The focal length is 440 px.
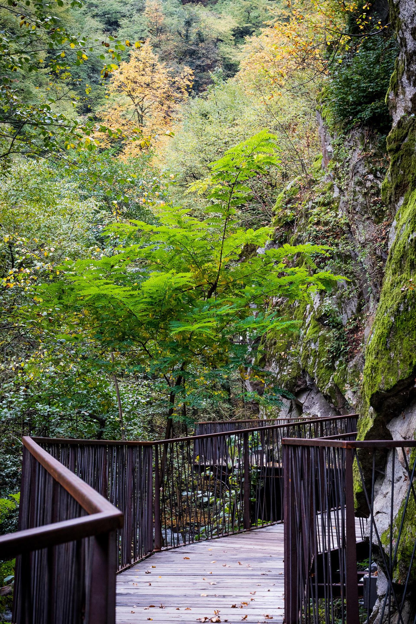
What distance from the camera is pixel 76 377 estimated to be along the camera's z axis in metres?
9.32

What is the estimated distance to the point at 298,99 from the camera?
1778cm

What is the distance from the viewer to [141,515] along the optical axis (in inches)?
213

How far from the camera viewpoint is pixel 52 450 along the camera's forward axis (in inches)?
159

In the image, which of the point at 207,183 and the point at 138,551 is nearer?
the point at 138,551

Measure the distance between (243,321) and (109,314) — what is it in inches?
79.7

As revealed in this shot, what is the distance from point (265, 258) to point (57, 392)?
19.2ft

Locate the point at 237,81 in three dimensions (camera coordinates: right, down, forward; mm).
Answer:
(1718, -13385, 25750)

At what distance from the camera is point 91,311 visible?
677 cm

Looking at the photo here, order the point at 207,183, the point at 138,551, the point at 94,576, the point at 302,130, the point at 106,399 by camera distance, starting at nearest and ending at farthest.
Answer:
the point at 94,576 < the point at 138,551 < the point at 207,183 < the point at 106,399 < the point at 302,130

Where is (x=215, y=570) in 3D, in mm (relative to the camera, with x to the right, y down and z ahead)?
(79, 2915, 4992)

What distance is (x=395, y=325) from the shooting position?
561 cm

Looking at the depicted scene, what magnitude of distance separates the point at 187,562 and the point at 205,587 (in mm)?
939

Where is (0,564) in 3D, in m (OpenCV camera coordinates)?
(-3.51, 4.28, 7.51)

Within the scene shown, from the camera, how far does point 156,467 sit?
19.5 ft

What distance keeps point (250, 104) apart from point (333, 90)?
9.27 meters

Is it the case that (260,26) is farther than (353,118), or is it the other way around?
(260,26)

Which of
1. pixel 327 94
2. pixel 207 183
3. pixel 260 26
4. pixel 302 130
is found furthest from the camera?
pixel 260 26

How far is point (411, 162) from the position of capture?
684 centimetres

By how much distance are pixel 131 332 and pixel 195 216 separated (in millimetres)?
13119

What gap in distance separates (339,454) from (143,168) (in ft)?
59.6

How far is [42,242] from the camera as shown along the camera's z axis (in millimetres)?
11906

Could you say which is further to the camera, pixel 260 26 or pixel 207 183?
pixel 260 26
